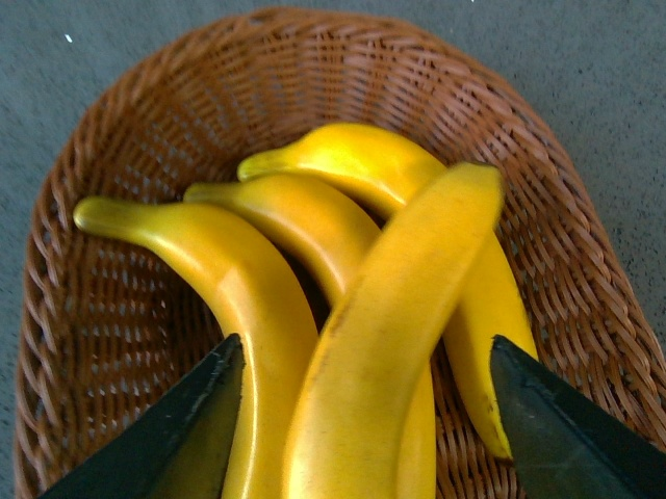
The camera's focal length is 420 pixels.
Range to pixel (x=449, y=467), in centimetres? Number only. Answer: 19.0
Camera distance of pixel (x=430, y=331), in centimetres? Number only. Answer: 12.4
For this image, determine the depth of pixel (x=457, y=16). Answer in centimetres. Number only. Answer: 30.5
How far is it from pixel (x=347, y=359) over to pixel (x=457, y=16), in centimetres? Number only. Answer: 29.1
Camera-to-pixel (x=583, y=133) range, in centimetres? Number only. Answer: 27.7
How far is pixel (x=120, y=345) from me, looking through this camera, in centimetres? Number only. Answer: 17.9
